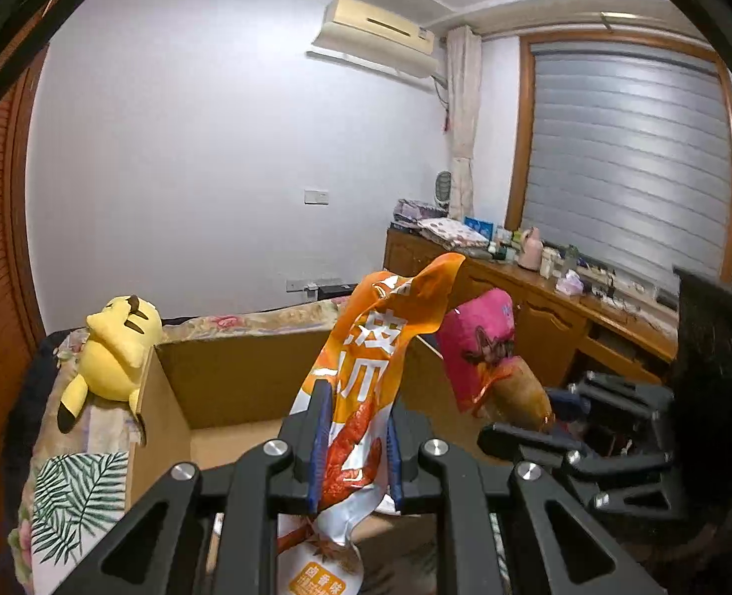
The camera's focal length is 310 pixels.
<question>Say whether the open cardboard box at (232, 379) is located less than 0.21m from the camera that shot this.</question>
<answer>no</answer>
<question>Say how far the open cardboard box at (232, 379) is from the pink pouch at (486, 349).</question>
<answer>0.281m</answer>
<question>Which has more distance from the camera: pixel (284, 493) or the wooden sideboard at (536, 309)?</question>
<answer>the wooden sideboard at (536, 309)</answer>
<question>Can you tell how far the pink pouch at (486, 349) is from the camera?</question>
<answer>0.121m</answer>
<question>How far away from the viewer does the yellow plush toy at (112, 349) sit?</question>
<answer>0.554m</answer>
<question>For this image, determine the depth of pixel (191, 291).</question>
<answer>1.704m</answer>
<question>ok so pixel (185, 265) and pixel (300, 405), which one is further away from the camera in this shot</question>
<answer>pixel (185, 265)</answer>
